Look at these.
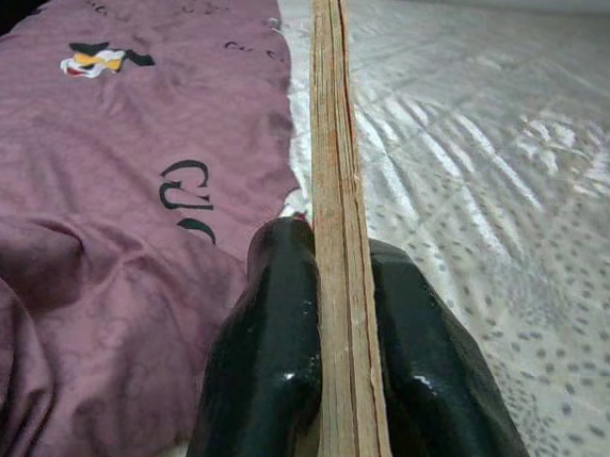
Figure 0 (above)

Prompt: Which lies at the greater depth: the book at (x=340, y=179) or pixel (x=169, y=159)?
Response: pixel (x=169, y=159)

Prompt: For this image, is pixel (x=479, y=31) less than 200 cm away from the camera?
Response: yes

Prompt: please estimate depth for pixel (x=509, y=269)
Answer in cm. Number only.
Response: 36.6

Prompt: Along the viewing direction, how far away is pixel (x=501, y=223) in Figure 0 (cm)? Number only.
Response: 41.7

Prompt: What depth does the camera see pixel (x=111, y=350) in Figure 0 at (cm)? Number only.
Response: 19.3

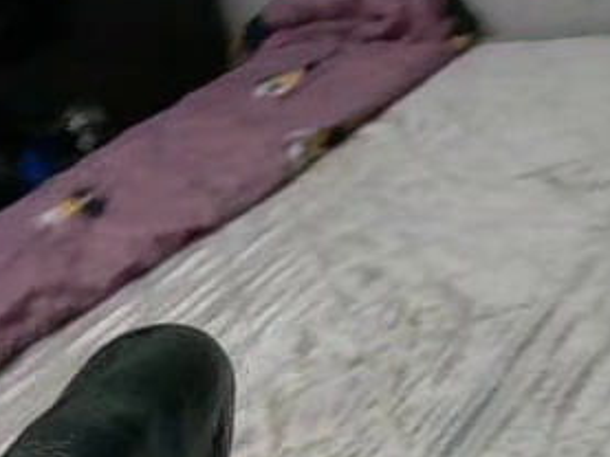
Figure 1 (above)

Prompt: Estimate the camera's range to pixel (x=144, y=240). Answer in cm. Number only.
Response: 112.4

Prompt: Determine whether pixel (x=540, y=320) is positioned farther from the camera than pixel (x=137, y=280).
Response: no

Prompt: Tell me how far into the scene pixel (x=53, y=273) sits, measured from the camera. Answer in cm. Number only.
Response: 108.1

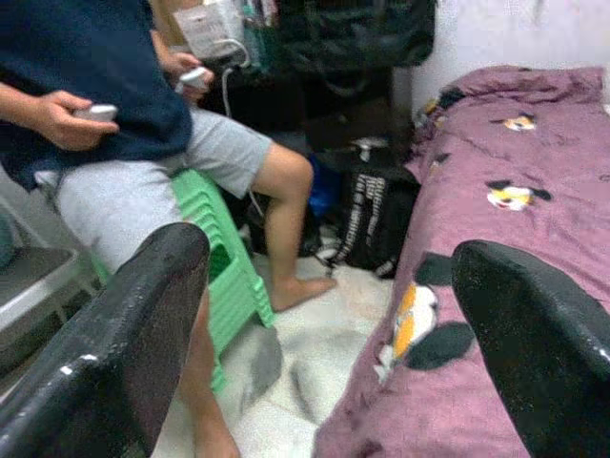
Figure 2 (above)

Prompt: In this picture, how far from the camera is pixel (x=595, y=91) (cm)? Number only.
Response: 118.4

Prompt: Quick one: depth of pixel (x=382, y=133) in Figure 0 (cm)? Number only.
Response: 54.3

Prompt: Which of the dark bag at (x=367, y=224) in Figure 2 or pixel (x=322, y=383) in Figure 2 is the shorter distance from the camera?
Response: pixel (x=322, y=383) in Figure 2

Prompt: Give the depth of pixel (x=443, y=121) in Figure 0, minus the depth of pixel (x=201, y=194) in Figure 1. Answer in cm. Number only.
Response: -61.7

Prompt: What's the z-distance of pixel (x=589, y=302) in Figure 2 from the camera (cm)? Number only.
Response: 6.7

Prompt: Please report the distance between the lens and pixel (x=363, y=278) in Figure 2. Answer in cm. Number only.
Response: 128.4

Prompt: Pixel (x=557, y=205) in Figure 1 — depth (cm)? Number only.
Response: 94.3

